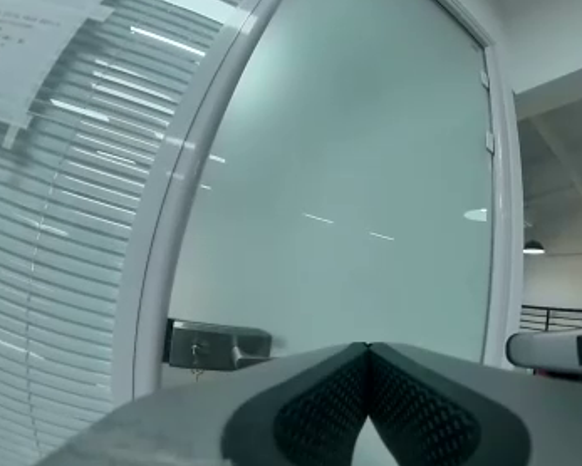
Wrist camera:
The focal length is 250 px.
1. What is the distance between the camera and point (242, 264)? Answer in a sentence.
The camera sees point (242, 264) at a depth of 42.9 cm.
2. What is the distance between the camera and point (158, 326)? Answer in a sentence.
The camera sees point (158, 326) at a depth of 34.8 cm.
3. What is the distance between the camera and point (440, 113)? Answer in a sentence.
The camera sees point (440, 113) at a depth of 62.8 cm.
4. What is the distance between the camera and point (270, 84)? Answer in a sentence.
The camera sees point (270, 84) at a depth of 45.2 cm.
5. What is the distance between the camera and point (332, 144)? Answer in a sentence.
The camera sees point (332, 144) at a depth of 49.6 cm.
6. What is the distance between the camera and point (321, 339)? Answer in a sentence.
The camera sees point (321, 339) at a depth of 47.0 cm.
